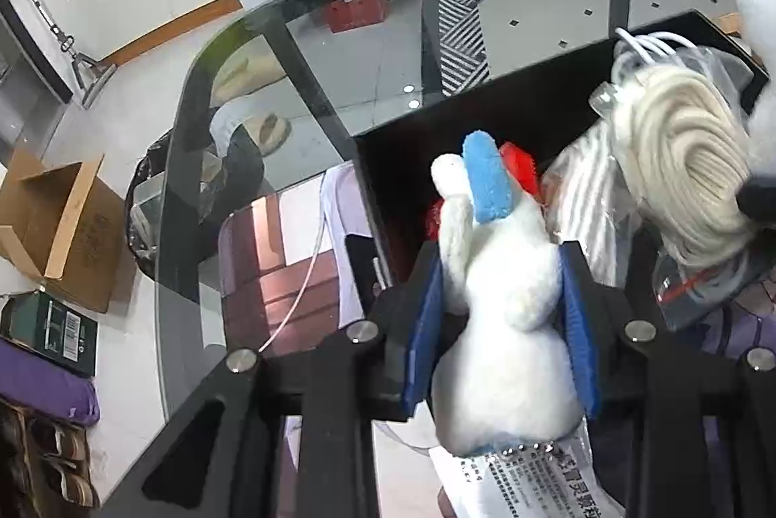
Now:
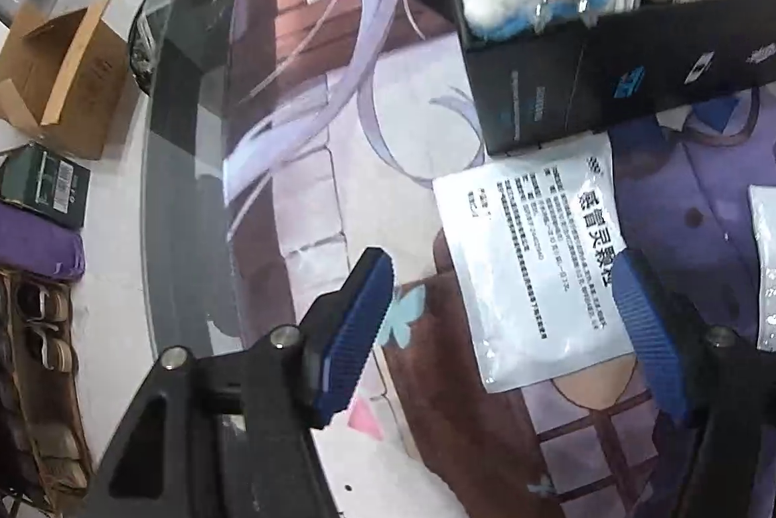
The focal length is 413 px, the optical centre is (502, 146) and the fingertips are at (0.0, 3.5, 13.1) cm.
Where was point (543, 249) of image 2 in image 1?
[530, 501]
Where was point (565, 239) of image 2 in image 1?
[548, 492]
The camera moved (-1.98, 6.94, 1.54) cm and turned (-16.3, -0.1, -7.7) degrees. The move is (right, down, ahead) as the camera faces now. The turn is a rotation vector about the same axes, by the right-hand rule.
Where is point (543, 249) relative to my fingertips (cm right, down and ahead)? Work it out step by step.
Match in image 1: (530, 501)
Lens distortion: too large to triangulate
Depth ≈ 14.2 cm
Right of the camera = (x - centre x) · depth / focal length = (543 - 502) · 14.2 / 413 = 1.4 cm
Down from the camera = (y - centre y) · depth / focal length = (249 - 146) · 14.2 / 413 = 3.5 cm
From the fingertips = (right, down, depth) - fingertips = (1.4, 3.5, 14.2) - (0.0, 3.5, 13.1) = (1.4, 0.0, 1.1) cm
Between the fingers? maybe
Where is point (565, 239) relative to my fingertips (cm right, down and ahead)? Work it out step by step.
Match in image 1: (548, 492)
Lens distortion: too large to triangulate
Depth ≈ 14.3 cm
Right of the camera = (x - centre x) · depth / focal length = (565 - 502) · 14.3 / 413 = 2.2 cm
Down from the camera = (y - centre y) · depth / focal length = (239 - 146) · 14.3 / 413 = 3.2 cm
From the fingertips = (right, down, depth) - fingertips = (2.2, 3.2, 14.3) - (0.0, 3.5, 13.1) = (2.2, -0.3, 1.2) cm
Between the fingers? maybe
